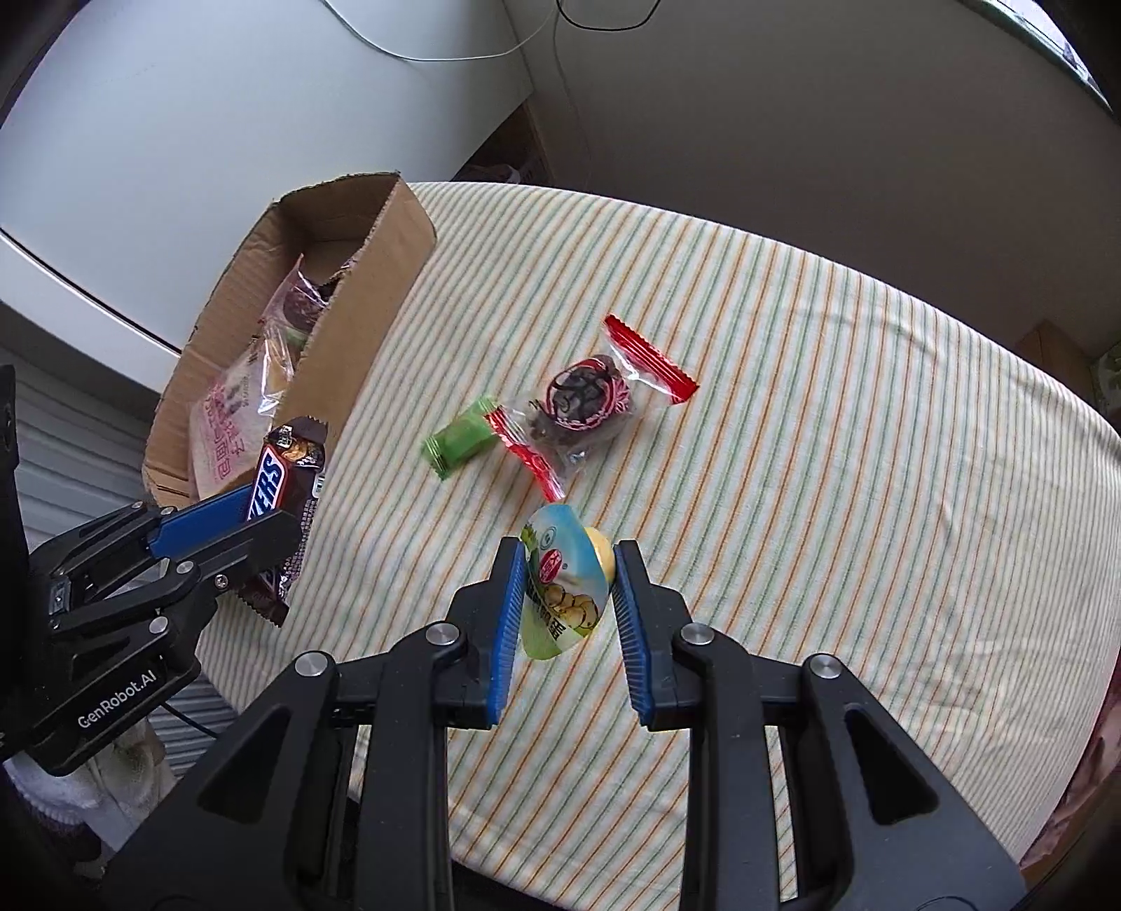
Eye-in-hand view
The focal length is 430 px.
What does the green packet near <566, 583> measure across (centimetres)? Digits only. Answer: 2.0
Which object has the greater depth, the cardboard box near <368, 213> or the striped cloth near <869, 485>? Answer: cardboard box
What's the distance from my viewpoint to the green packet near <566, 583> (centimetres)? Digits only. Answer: 9.9
